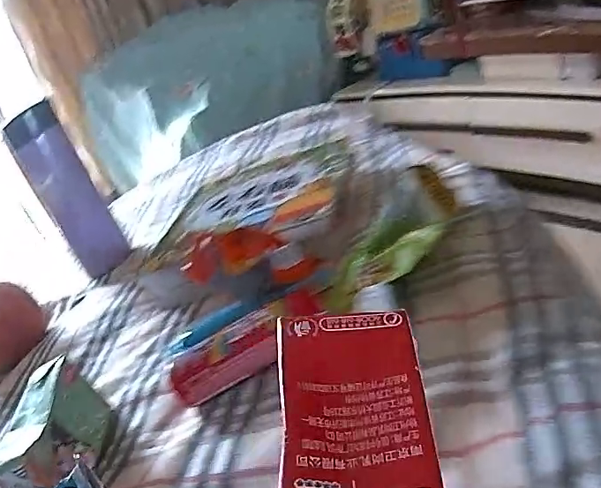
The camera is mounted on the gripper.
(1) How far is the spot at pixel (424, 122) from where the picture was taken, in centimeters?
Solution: 148.1 cm
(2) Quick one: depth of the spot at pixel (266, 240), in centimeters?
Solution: 32.6 cm
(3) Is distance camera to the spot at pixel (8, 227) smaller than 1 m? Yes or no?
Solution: no
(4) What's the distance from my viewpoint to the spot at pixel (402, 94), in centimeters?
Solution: 148.4 cm
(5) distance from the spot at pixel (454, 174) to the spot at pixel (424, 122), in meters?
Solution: 1.147 m
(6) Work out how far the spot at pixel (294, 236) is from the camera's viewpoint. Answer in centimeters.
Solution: 35.8 cm
